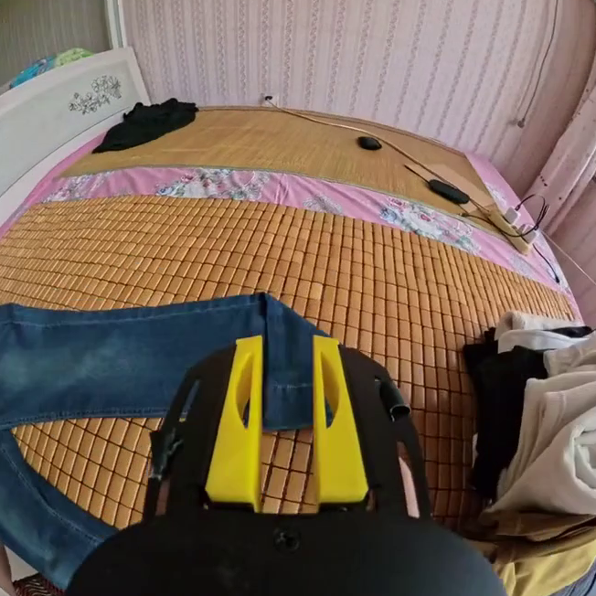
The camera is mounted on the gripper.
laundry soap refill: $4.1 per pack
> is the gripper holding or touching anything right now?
it looks like the open jaws are over the end of a blue denim pant leg, but they don't clearly have a grip on it.
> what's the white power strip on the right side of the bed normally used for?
it's used for plugging in and powering several electrical devices at once.
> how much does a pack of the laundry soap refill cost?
$4.1 per pack
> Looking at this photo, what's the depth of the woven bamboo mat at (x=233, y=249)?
55.2 cm.
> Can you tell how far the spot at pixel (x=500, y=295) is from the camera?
54.1 cm.
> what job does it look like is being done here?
it looks like clothes are being folded and stacked on a bed.
